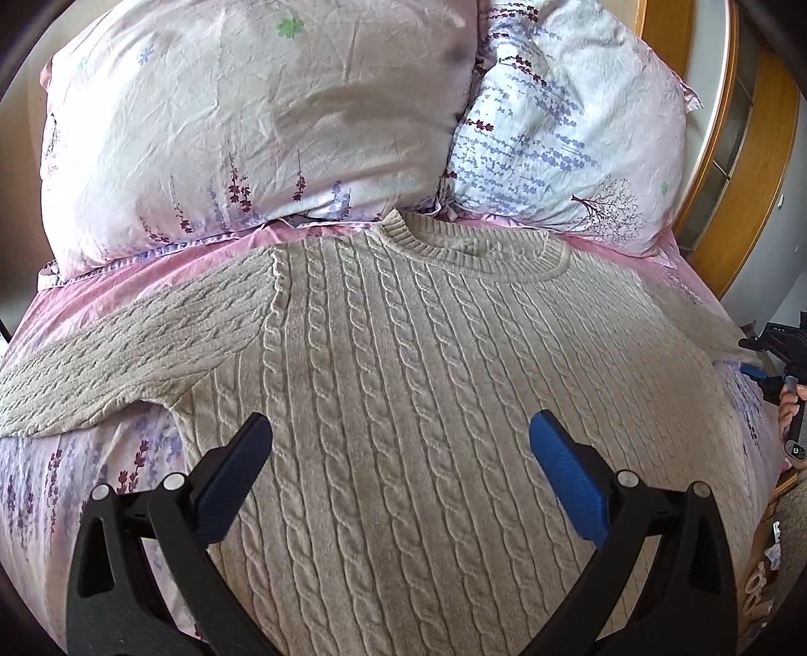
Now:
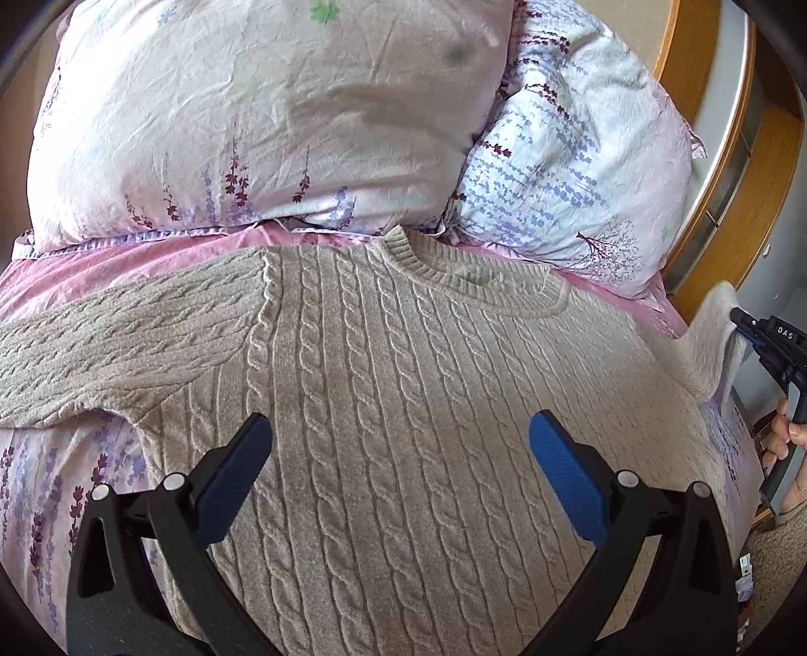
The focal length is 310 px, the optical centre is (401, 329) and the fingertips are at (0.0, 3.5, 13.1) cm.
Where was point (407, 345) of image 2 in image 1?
[406, 317]
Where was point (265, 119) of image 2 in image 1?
[255, 133]
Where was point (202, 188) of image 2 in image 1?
[209, 201]
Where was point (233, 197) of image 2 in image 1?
[238, 205]
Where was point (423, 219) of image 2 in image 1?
[419, 200]
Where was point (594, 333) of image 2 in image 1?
[597, 293]
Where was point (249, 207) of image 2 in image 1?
[255, 211]
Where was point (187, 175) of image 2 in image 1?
[193, 192]
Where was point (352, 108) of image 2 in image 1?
[332, 109]
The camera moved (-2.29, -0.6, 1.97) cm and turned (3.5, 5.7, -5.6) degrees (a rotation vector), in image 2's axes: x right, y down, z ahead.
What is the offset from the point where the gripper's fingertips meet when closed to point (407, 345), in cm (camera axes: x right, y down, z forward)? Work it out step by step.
Same point in image 1: (406, 317)
Lens distortion: small
With the camera's turn undone = (406, 317) rotated by (-3.5, -5.7, 5.6) degrees = (375, 335)
Shift in x = 375 − 407 = -32 px
Pixels from centre = 375 − 401 = -26 px
Depth = (focal length × move right − pixels from centre × move ahead) ÷ shift = (310 × (-2.29) − (-26) × 1.97) ÷ (-32) = (-709.9 − (-51.22)) ÷ (-32) = -658.68 ÷ (-32) = 20.6 cm
Right of the camera = (x − centre x) × depth ÷ focal length = (407 − 401) × 20.6 ÷ 310 = 0.4 cm
Down from the camera = (y − centre y) × depth ÷ focal length = (345 − 329) × 20.6 ÷ 310 = 1.1 cm
Offset = (right, down, depth) − fingertips = (0.4, 1.1, 20.6) − (0.0, 3.5, 13.1) = (0.4, -2.4, 7.5) cm
Is that point where the fingertips would close? no
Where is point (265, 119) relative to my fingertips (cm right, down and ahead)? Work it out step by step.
Same point in image 1: (255, 133)
Lens distortion: large, but it has little effect on this depth
With the camera's turn undone = (255, 133) rotated by (-3.5, -5.7, 5.6) degrees = (242, 135)
Shift in x = 242 − 265 = -23 px
Pixels from centre = 242 − 401 = -159 px
Depth = (focal length × move right − pixels from centre × move ahead) ÷ shift = (310 × (-2.29) − (-159) × 1.97) ÷ (-23) = (-709.9 − (-313.23)) ÷ (-23) = -396.67 ÷ (-23) = 17.2 cm
Right of the camera ≈ -9.9 cm
Down from the camera ≈ -15.3 cm
Offset = (right, down, depth) − fingertips = (-9.9, -15.3, 17.2) − (0.0, 3.5, 13.1) = (-9.9, -18.8, 4.1) cm
Is that point where the fingertips would close? no
